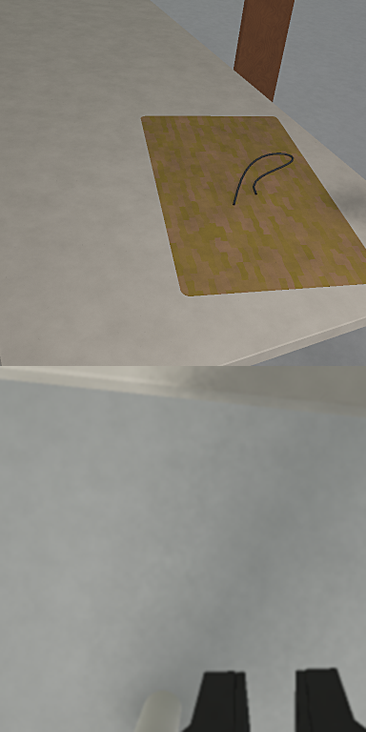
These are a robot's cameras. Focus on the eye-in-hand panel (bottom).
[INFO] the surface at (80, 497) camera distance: 1.24 m
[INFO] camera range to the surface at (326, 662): 1.22 m
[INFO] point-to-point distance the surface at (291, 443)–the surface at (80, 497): 0.52 m
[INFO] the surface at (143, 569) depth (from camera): 1.24 m
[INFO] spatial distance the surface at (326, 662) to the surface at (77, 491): 0.73 m
